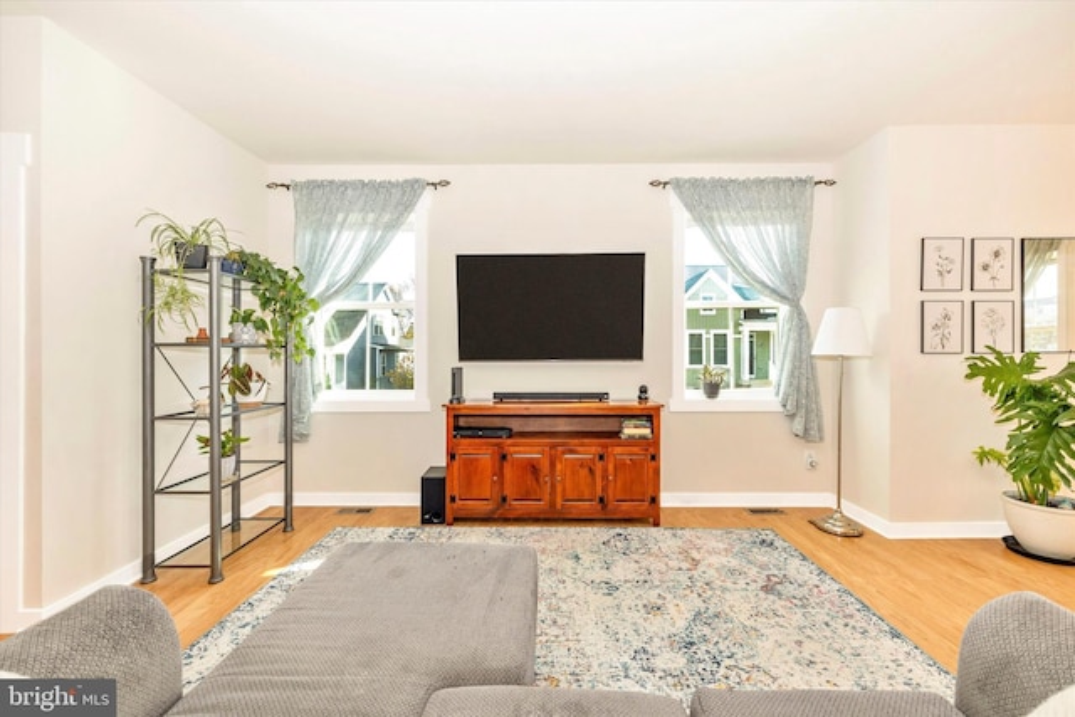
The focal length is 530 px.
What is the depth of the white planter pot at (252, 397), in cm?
326.3
